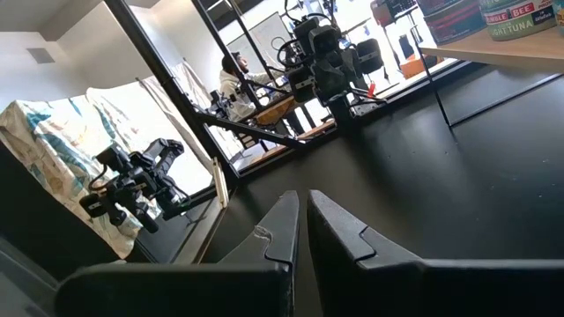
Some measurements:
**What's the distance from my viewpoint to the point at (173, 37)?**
343.3 cm

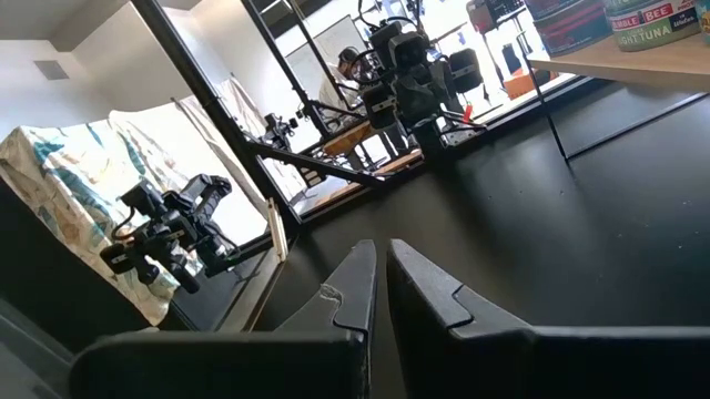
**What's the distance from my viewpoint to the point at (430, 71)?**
56.3 cm

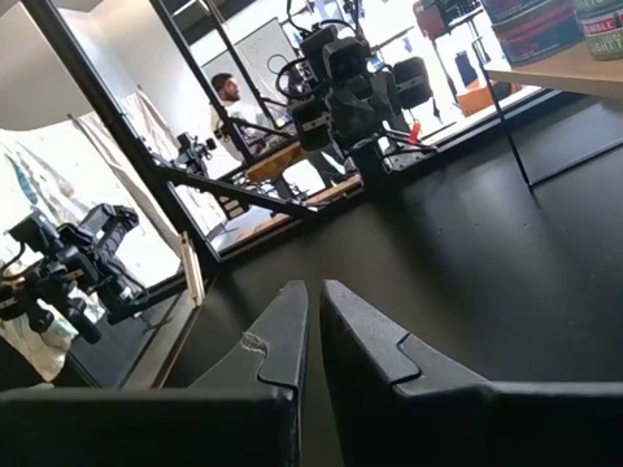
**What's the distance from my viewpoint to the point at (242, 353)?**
6.7 cm

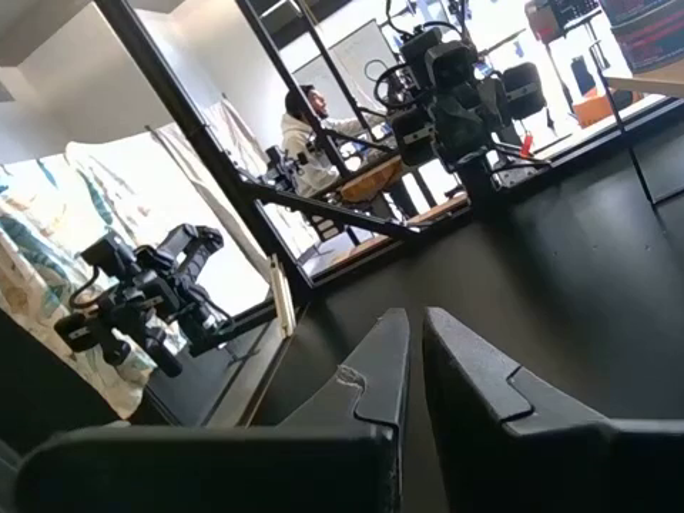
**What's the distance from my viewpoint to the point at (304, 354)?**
65.3 cm

